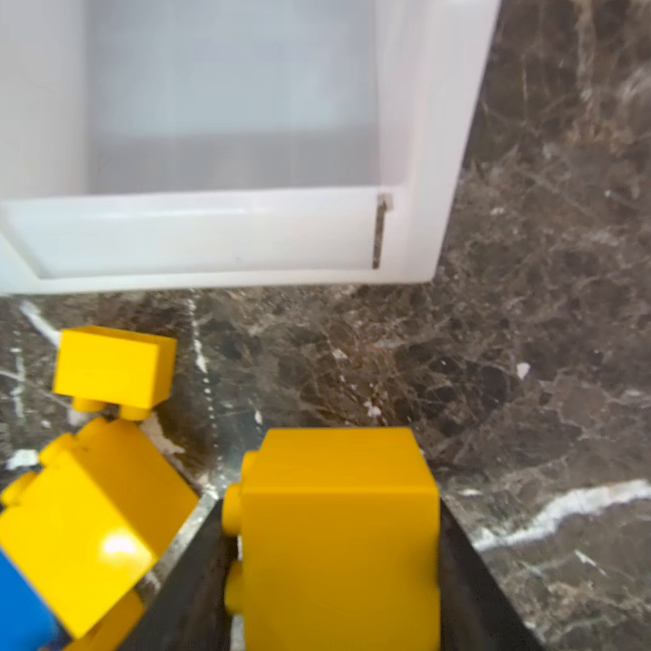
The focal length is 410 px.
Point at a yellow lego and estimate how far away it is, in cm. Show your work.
Pixel: (339, 552)
Endpoints: (241, 539), (438, 539)
Apparent span = 438 - 241 = 197 px
True span ≈ 3.9 cm
Depth = focal length × true span / apparent span = 410 × 3.9 / 197 = 8.1 cm
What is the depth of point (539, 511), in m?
0.137
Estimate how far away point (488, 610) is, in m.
0.063
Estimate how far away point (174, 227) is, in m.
0.099
